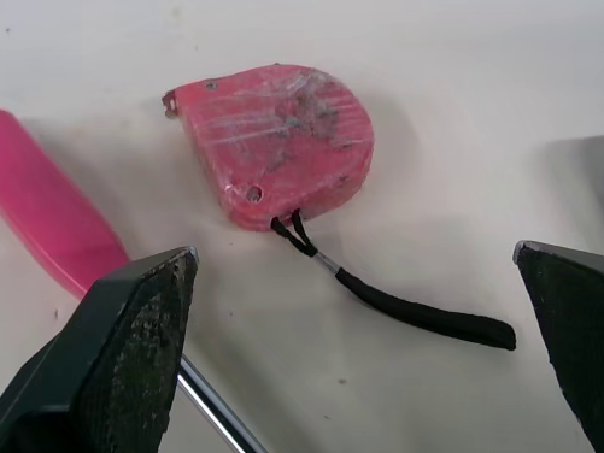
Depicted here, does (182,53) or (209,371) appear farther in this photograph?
(182,53)

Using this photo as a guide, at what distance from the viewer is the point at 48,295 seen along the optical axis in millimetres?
125

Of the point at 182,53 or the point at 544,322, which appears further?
the point at 182,53

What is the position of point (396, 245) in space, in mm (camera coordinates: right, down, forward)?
(29, 6, 143)

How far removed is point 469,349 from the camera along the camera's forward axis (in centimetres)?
12.6

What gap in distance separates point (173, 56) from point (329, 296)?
114mm

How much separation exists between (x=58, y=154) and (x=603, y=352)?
5.95 inches

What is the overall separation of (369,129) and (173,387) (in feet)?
0.314

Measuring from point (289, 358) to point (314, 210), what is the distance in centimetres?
4.4

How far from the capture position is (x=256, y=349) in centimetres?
12.3

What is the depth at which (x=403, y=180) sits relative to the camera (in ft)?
0.516

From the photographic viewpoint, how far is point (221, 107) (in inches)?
5.79

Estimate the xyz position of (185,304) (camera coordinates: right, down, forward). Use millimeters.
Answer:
(-24, 16, 98)

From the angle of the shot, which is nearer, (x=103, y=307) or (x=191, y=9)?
(x=103, y=307)

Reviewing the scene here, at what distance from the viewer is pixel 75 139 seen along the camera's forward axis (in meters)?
0.154

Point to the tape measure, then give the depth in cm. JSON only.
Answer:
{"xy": [277, 146], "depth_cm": 14.2}

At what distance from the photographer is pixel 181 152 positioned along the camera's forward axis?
0.156m

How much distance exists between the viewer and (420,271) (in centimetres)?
13.9
